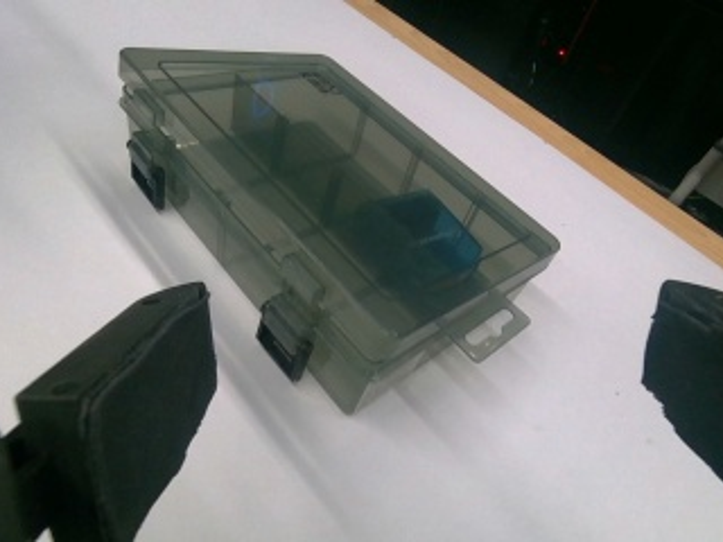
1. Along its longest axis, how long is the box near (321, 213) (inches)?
8.6 in
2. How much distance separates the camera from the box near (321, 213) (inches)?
10.7 in
